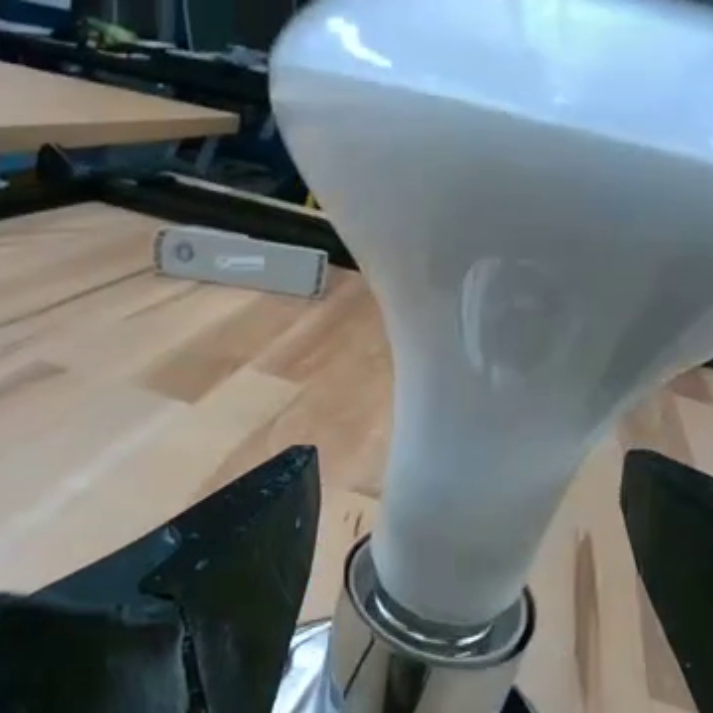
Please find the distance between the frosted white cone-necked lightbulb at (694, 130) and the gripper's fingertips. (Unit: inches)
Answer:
2.6 in
